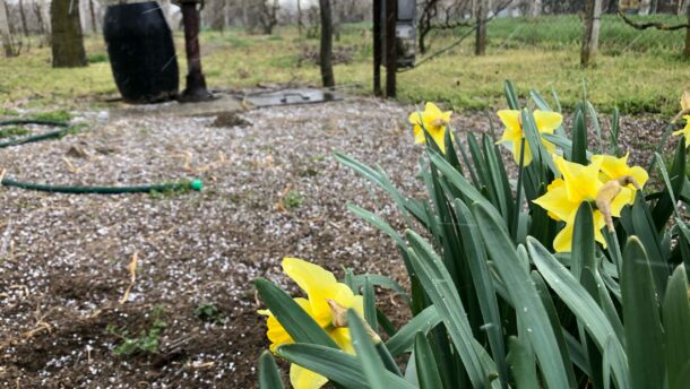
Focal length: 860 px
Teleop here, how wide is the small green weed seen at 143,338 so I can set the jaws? roughly 3.3 inches
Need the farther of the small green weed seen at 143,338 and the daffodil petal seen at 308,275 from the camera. the small green weed
